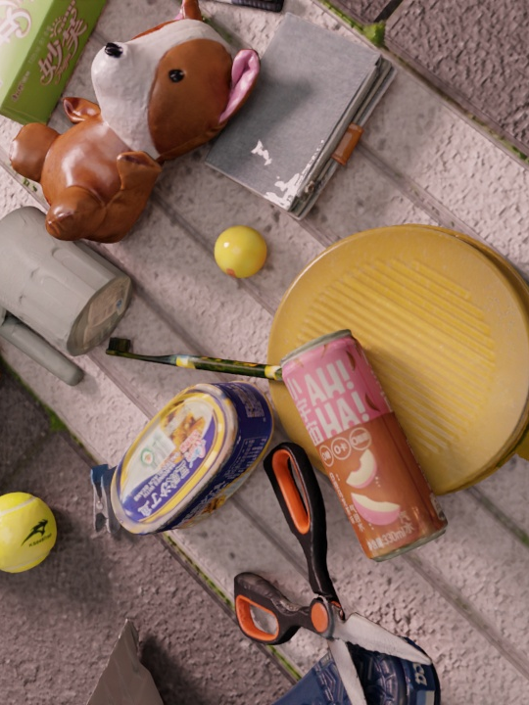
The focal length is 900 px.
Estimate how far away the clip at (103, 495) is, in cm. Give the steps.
Edges: (104, 464), (110, 535)
Physical size across the line of sight ≈ 5.9 cm
Size in the image = √((110 − 104)² + (535 − 464)²) = 71 px
Depth = focal length × physical size / size in the image = 900 × 5.9 / 71 = 74.8 cm
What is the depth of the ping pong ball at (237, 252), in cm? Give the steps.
Edges: (213, 252), (268, 252)
Physical size across the line of sight ≈ 4.2 cm
Size in the image = 268 − 213 = 55 px
Depth = focal length × physical size / size in the image = 900 × 4.2 / 55 = 68.7 cm
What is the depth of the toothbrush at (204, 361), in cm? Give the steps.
Edges: (107, 344), (281, 377)
Physical size across the line of sight ≈ 13.6 cm
Size in the image = √((281 − 107)² + (377 − 344)²) = 177 px
Depth = focal length × physical size / size in the image = 900 × 13.6 / 177 = 69.2 cm
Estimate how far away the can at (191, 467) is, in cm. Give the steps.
Edges: (121, 527), (259, 390)
Physical size across the line of sight ≈ 14.8 cm
Size in the image = √((259 − 121)² + (527 − 390)²) = 194 px
Depth = focal length × physical size / size in the image = 900 × 14.8 / 194 = 68.7 cm
